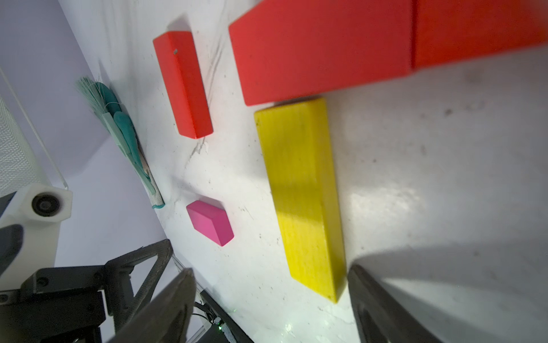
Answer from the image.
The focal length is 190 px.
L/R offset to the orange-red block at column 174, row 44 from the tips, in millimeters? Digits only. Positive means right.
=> -58
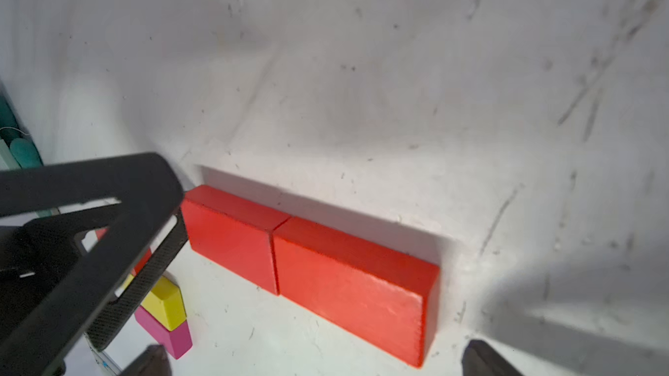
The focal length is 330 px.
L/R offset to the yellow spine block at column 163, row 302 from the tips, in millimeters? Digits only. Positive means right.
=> -106
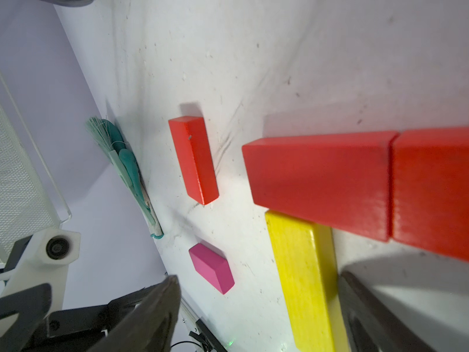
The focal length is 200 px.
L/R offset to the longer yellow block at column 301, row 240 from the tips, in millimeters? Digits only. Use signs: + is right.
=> 19
